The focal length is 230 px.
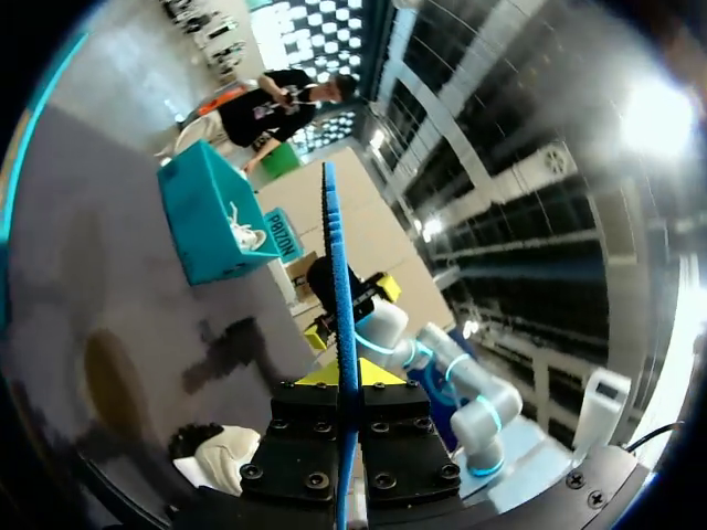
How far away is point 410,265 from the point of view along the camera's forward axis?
2.395m

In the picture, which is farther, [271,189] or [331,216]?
[271,189]

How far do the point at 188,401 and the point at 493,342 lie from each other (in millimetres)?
8978

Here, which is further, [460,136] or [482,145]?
[460,136]

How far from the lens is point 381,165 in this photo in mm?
7921

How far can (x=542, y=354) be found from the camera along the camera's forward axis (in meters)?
4.791

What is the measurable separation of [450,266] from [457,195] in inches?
105.25

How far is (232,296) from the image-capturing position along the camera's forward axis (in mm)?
574

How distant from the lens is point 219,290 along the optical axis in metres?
0.509

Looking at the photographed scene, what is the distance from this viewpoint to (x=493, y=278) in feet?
20.659

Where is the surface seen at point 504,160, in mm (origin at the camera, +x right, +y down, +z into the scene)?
(3613, -2597, 4206)

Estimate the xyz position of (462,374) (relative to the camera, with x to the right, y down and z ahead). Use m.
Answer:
(0.317, 0.299, 0.567)

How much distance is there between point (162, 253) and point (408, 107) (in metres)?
7.717

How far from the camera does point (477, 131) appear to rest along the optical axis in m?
4.414

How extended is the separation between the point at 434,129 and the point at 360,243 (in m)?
5.293

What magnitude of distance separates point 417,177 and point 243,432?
8.240 m

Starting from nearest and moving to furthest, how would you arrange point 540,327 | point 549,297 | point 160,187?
point 160,187 < point 549,297 < point 540,327

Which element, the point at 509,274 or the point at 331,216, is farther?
the point at 509,274

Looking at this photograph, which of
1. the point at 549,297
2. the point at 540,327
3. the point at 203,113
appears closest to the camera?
the point at 203,113

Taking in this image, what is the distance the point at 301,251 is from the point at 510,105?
5243mm

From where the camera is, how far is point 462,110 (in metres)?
4.406

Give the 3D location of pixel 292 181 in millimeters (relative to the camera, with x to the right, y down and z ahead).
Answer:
(-708, -1064, 2596)

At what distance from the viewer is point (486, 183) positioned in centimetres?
509.0
